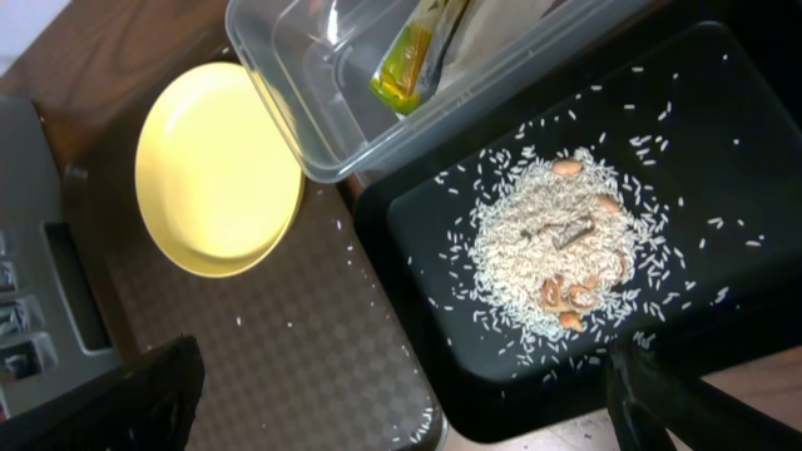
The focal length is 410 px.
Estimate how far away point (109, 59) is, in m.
0.421
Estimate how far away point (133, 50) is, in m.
0.409
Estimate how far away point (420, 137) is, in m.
0.241
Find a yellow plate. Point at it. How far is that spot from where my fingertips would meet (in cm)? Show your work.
Where the fingertips would meet: at (396, 373), depth ≈ 9.5 cm
Yellow plate: at (218, 171), depth ≈ 37.2 cm
Forward = object depth - fingertip depth = 37.2 - 9.5 = 27.7 cm
Right of the fingertips ≈ -16.3 cm
Down from the fingertips ≈ -8.3 cm
Total distance = √(forward² + right² + down²) = √(27.7² + (-16.3)² + (-8.3)²) = 33.2 cm
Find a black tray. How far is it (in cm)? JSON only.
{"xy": [736, 181], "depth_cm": 23.6}
